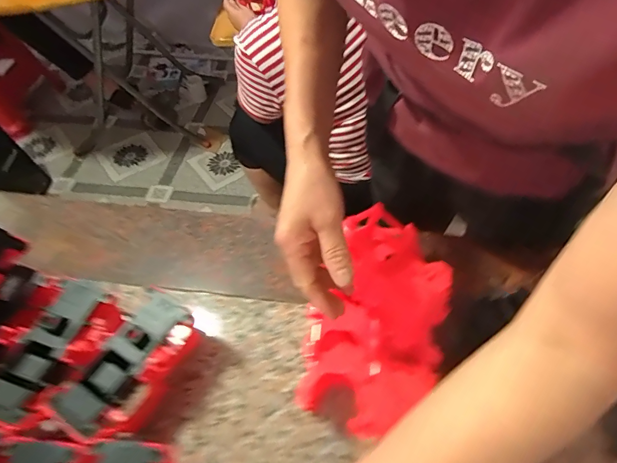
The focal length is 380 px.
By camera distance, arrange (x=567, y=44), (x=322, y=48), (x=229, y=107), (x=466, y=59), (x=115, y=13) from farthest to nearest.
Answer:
(x=229, y=107) > (x=115, y=13) > (x=322, y=48) > (x=466, y=59) > (x=567, y=44)

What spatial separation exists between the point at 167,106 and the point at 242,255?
135.2 centimetres

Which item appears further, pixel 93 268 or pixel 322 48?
pixel 93 268

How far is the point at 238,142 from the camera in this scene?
1083mm

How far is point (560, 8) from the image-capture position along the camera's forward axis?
0.14 meters

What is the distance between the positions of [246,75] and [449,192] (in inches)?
20.79

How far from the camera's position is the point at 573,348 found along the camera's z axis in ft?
0.63

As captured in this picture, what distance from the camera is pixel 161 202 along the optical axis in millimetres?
1485

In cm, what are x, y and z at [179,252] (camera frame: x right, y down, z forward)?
(-19.5, 3.0, 61.3)

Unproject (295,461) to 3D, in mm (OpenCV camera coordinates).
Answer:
(-12, 263, 448)

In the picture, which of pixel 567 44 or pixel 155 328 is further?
pixel 155 328

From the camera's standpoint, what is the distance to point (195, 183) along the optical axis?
152.3 cm

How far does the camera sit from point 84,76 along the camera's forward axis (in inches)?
59.13

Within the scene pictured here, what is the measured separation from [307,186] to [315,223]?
3.2 cm

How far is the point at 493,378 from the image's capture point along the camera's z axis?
0.749 feet

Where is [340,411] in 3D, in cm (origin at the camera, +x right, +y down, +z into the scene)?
(4.1, 21.7, 46.3)

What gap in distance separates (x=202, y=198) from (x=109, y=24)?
747 mm

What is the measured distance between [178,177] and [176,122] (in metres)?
0.31

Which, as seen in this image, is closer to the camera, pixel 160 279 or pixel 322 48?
pixel 322 48

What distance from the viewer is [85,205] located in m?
0.67

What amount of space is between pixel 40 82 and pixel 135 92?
0.47 meters

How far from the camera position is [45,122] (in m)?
1.67

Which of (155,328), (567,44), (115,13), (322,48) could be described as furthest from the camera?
(115,13)
